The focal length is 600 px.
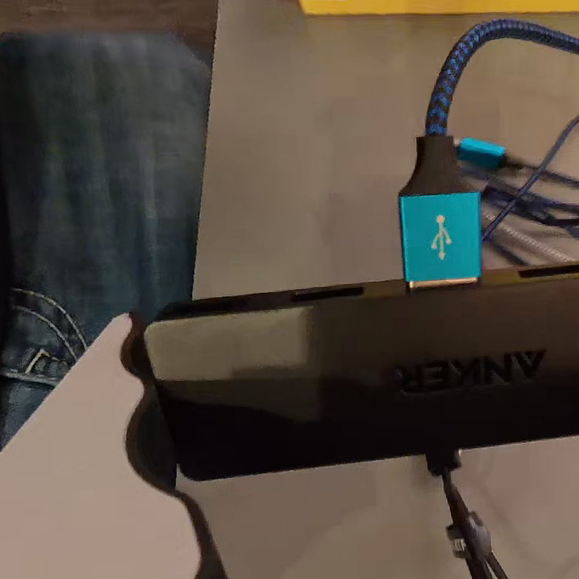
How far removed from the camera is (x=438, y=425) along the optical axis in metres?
0.102

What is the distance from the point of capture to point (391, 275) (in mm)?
333

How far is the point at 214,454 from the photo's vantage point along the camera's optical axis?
11.1cm

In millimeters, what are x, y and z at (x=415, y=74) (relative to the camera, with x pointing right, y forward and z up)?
(84, 389, 135)

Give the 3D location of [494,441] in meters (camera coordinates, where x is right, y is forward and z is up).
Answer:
(0.037, 0.101, -0.028)

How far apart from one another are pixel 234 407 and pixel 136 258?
0.993 ft

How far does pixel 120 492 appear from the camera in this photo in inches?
3.39

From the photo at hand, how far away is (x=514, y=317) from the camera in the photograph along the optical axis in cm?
9.5

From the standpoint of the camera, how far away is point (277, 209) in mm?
367

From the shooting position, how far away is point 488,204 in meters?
0.338

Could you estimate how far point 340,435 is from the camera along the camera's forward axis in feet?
0.347

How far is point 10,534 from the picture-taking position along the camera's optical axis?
8.3 cm

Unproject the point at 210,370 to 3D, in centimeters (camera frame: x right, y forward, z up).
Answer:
(-1.2, 10.7, -1.4)
